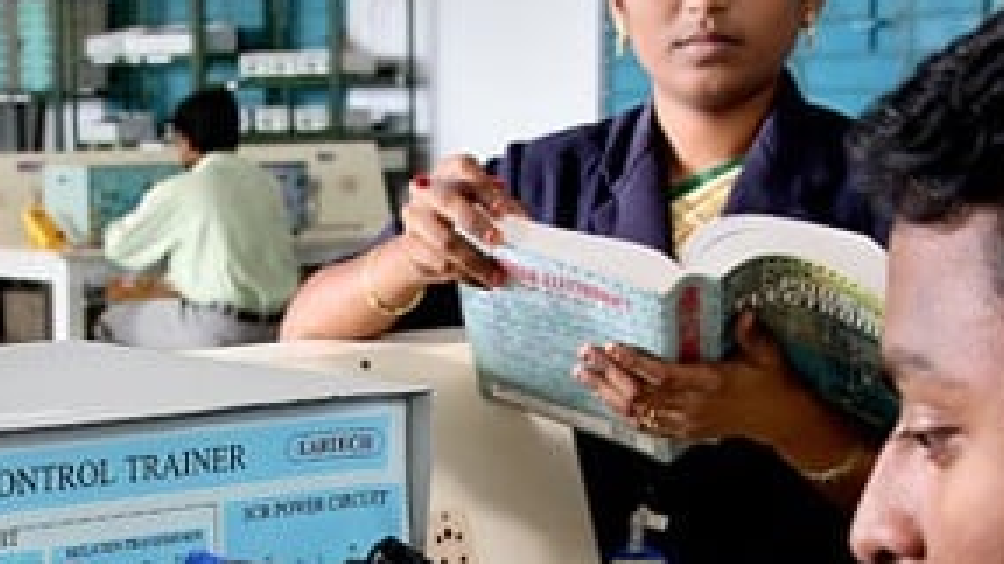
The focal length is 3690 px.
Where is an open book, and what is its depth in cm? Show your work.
Position in the image: (680, 313)
Opposite edges: (467, 320), (883, 306)
Span in the image = √((883 - 467)² + (320 - 306)²) = 416 px
Actual span ≈ 24.3 cm
Depth = focal length × actual span / span in the image = 3690 × 24.3 / 416 = 215.5 cm
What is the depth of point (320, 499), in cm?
187.8
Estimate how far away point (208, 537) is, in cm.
183.2
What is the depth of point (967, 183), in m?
1.40
